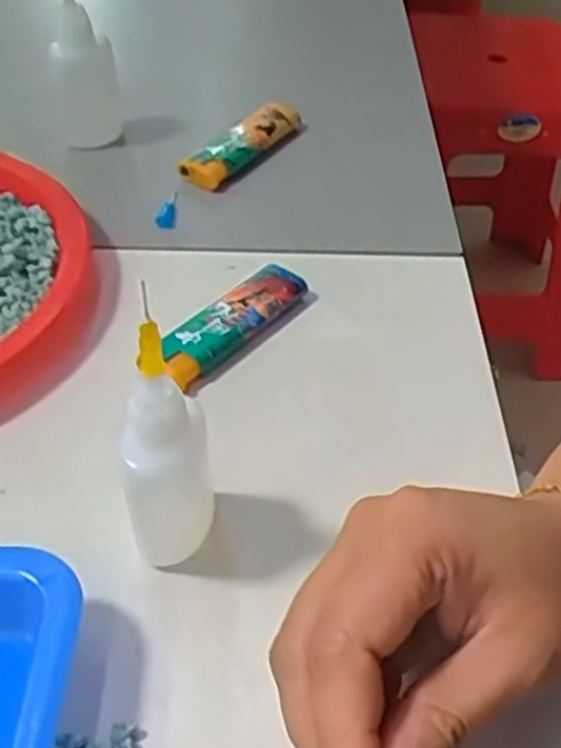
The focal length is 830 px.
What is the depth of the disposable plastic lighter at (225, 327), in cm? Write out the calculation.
Edge pixels: (167, 371), (298, 275)
Actual size ~ 6.6 cm
Size in the image = sqrt((298 - 167)**2 + (371 - 275)**2) = 162 px
Depth = focal length * actual size / size in the image = 830 * 6.6 / 162 = 33.8 cm
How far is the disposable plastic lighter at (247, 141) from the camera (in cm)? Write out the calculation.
Edge pixels: (188, 182), (296, 109)
Actual size ~ 6.7 cm
Size in the image = sqrt((296 - 188)**2 + (182 - 109)**2) = 130 px
Depth = focal length * actual size / size in the image = 830 * 6.7 / 130 = 42.8 cm
